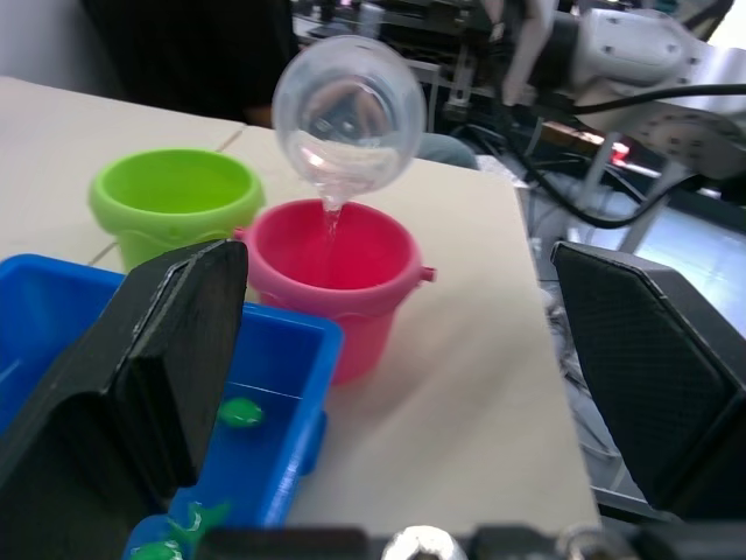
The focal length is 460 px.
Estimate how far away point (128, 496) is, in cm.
6.3
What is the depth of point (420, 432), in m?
0.288
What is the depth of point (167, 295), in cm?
6.6
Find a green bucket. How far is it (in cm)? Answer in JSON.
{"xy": [164, 216], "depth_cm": 26.5}
